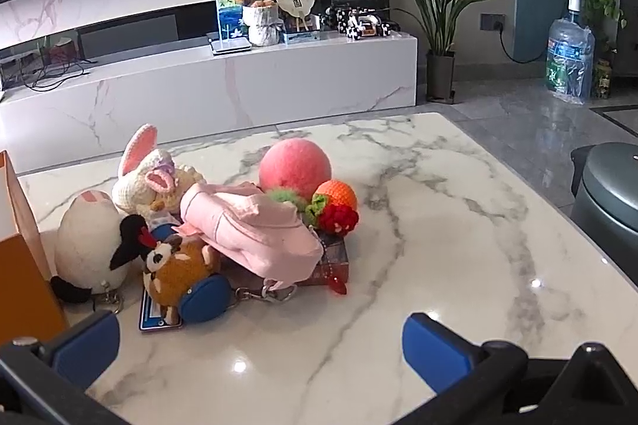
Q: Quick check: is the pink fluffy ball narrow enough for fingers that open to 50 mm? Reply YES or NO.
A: NO
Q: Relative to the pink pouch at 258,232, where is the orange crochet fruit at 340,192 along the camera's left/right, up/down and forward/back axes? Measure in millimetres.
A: 73 mm to the right / 32 mm up / 78 mm forward
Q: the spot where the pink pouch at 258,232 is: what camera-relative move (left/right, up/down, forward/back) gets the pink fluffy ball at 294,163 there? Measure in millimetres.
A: 35 mm to the left / 63 mm down / 126 mm back
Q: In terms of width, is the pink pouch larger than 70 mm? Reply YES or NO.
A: NO
